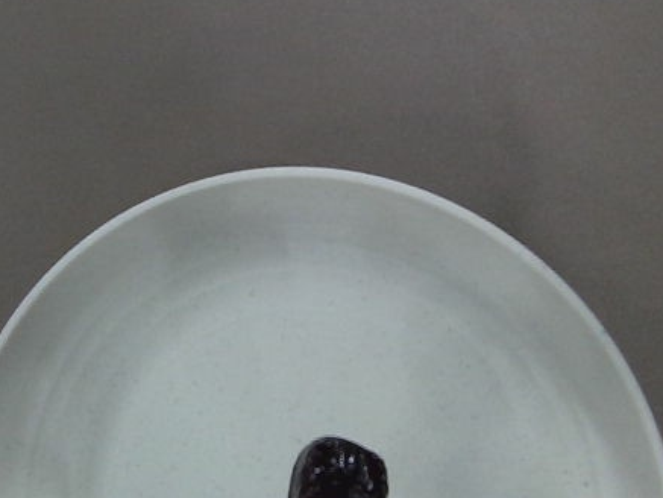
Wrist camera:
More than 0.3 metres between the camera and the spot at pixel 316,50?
No.
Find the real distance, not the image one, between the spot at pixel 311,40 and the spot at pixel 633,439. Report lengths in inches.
About 5.9 inches.
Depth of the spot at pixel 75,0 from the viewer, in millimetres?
About 240 millimetres.
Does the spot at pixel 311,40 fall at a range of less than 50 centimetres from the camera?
Yes.
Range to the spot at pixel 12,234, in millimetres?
About 232 millimetres.
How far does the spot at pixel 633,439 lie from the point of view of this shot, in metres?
About 0.182 metres.
